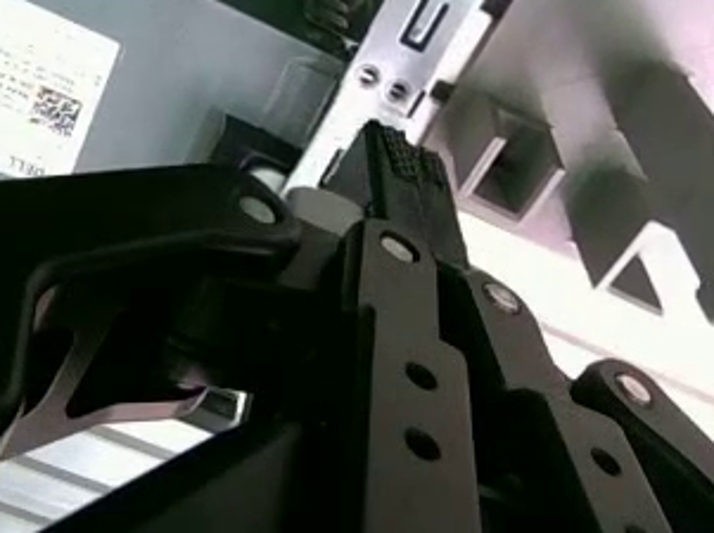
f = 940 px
Query: quick q: the spot at (202, 512) under 0.032 meters from the cam?
[A] No [B] Yes
Result: A
Query: What is the true 3D distance from the spot at (273, 159) to the spot at (96, 41)?
[A] 0.047 meters [B] 0.086 meters
Result: A
Query: What's the depth of the spot at (269, 524) in this frame?
[A] 0.044 meters [B] 0.078 meters
Result: B
